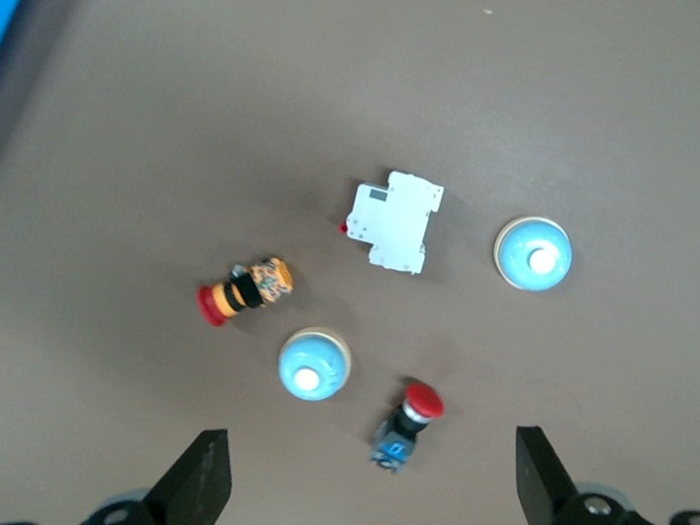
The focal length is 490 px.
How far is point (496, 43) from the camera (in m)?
0.391
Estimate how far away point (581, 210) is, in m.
0.417
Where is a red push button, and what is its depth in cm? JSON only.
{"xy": [408, 426], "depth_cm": 42.7}
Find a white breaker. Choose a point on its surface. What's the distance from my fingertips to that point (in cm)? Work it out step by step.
Where the fingertips would meet: at (372, 436), depth ≈ 16.4 cm
White breaker: at (395, 220), depth ≈ 39.0 cm
Forward = object depth − fingertip depth = 39.0 − 16.4 = 22.6 cm
Right of the fingertips ≈ 0.4 cm
Down from the fingertips ≈ -9.0 cm
Total distance = √(forward² + right² + down²) = √(22.6² + 0.4² + (-9.0)²) = 24.3 cm
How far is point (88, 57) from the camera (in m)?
0.405
